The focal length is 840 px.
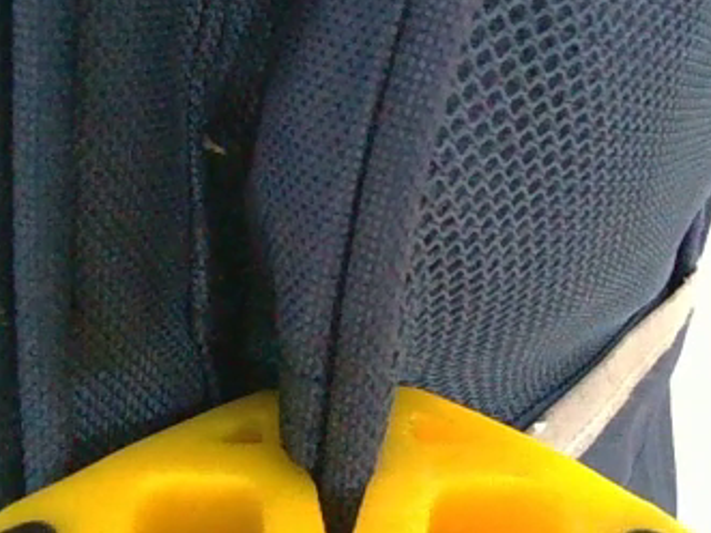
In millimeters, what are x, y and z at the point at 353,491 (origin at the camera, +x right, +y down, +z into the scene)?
(0, 18, 71)

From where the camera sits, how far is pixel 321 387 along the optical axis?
2.97 inches

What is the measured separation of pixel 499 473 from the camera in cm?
7.3

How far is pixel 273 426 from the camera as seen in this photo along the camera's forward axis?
0.267 ft

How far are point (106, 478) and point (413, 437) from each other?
2.8 centimetres

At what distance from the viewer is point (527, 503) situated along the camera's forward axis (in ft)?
0.23

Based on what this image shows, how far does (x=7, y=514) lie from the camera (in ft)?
0.22

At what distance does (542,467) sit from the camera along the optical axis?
0.07 meters

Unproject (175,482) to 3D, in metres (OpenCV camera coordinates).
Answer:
(-0.015, 0.018, 0.072)

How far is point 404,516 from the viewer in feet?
0.22

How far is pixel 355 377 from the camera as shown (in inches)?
2.95

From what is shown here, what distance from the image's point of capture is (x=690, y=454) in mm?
555

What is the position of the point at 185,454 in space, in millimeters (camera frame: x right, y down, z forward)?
(-15, 16, 75)
